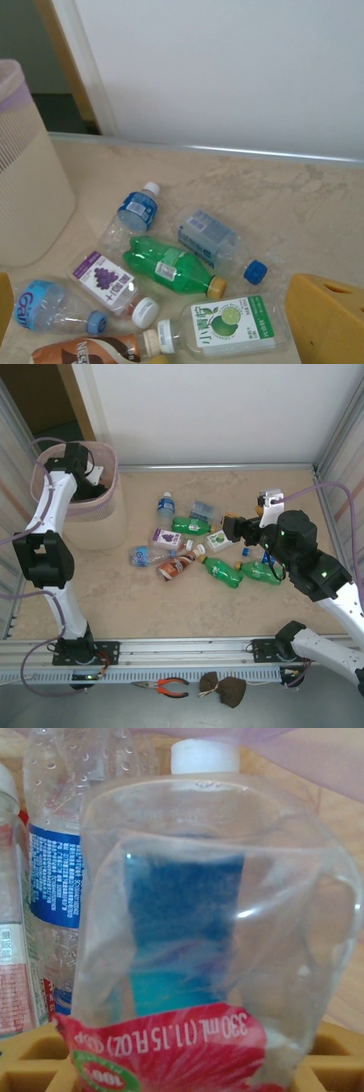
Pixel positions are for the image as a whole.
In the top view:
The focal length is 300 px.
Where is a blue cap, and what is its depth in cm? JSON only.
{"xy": [254, 270], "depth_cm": 41.5}
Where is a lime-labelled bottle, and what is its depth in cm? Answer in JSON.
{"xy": [231, 327], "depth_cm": 36.6}
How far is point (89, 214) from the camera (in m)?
0.624
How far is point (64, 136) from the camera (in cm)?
88.4
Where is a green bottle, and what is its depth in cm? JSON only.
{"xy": [171, 265], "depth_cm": 42.6}
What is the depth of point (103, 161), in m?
0.747
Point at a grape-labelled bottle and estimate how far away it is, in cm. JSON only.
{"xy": [106, 277], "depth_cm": 45.7}
